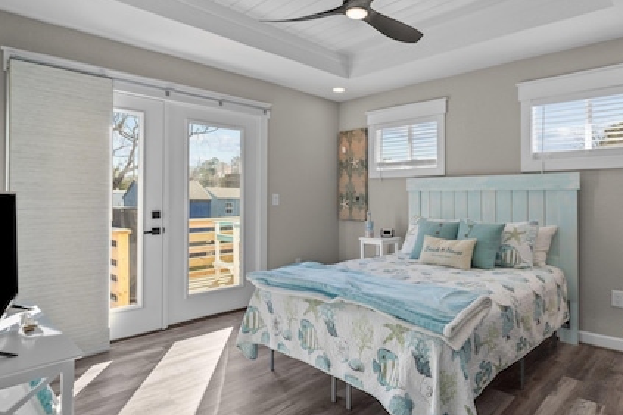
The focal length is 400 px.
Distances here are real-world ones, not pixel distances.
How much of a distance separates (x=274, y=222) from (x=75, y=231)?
6.06 feet

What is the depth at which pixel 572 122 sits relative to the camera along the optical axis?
118 inches

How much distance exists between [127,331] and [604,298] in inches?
151

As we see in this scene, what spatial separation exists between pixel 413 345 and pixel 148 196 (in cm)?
271

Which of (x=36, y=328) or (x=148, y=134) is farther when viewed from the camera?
(x=148, y=134)

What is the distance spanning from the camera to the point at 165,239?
12.4 feet

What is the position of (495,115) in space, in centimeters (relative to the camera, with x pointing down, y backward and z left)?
(-86, -352, -173)

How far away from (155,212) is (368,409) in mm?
2463

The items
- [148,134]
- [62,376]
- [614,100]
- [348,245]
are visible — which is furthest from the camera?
[348,245]

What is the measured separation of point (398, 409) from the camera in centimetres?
180

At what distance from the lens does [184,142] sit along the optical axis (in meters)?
3.86

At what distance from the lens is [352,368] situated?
2119 mm

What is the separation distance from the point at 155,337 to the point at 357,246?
92.9 inches

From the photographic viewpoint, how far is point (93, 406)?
2.48m

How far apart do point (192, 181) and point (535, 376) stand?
3230 mm

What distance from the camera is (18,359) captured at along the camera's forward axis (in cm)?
151

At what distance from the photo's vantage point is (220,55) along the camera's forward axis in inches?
145

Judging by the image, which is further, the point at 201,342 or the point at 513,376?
the point at 201,342

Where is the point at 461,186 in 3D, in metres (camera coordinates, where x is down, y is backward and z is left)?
(-0.21, -3.69, -1.46)

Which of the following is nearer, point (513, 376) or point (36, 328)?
point (36, 328)

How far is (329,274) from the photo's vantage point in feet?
8.28

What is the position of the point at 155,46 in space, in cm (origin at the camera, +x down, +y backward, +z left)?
(-134, -356, 126)

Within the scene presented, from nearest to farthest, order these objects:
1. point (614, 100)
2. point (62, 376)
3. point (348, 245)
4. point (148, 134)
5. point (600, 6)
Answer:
1. point (62, 376)
2. point (600, 6)
3. point (614, 100)
4. point (148, 134)
5. point (348, 245)
